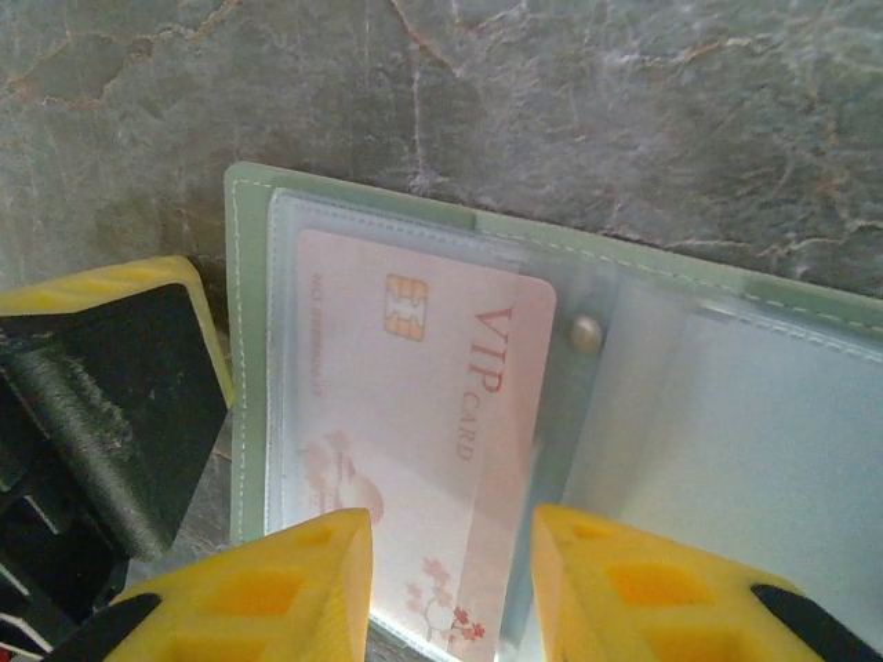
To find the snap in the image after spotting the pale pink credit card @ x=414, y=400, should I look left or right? Right
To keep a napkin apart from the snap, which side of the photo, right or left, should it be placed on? Left
